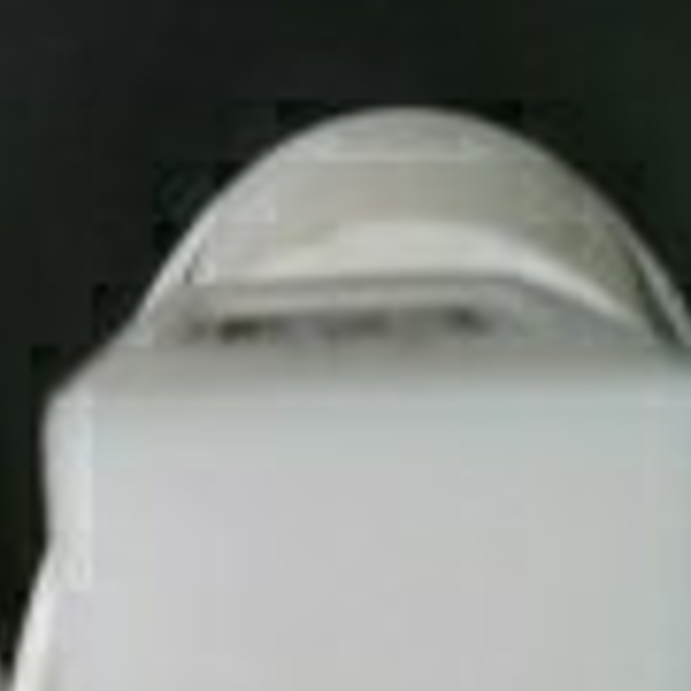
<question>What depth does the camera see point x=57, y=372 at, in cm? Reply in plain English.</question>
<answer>Looks like 16.8 centimeters.</answer>
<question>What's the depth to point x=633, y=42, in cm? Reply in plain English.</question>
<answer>I'd estimate 15.5 centimeters.</answer>
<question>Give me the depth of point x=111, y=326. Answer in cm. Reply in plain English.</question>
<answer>Roughly 16.7 centimeters.</answer>
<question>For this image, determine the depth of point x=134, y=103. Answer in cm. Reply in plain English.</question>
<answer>It's roughly 16.0 centimeters from the lens.</answer>
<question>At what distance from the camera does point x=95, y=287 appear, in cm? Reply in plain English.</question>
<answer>I'd say 16.6 centimeters.</answer>
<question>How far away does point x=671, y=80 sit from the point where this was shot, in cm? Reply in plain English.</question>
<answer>15.6 centimeters, roughly.</answer>
